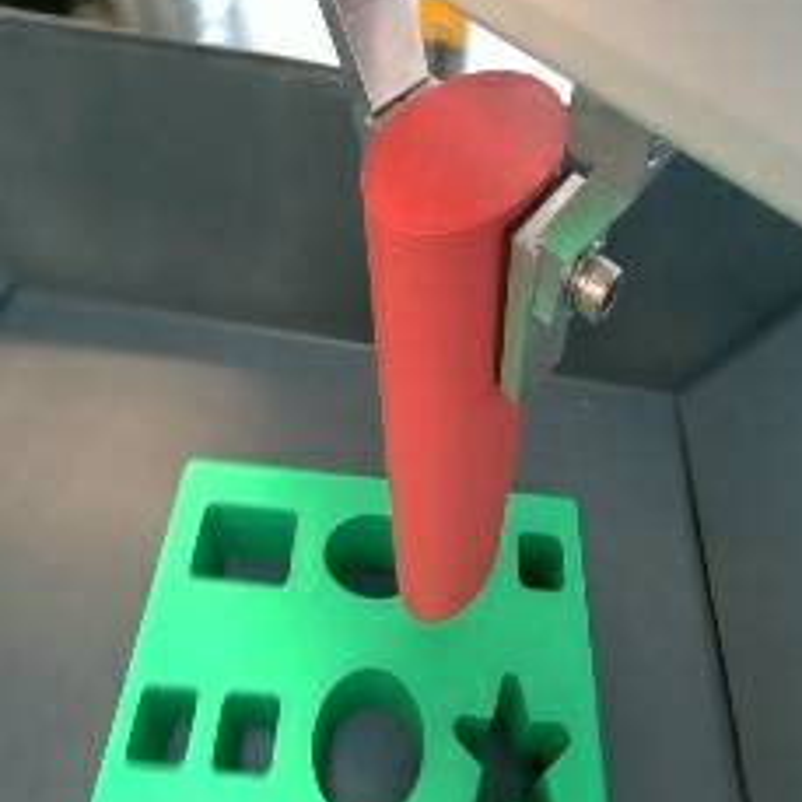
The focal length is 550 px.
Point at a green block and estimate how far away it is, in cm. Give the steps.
Pixel: (267, 628)
Edges: (131, 667), (590, 667)
Span in the image = 590 - 131 = 459 px
Physical span ≈ 22.4 cm
Distance = focal length × physical span / span in the image = 550 × 22.4 / 459 = 26.8 cm
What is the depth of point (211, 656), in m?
0.263
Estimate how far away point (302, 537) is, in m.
0.296
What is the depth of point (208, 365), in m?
0.408
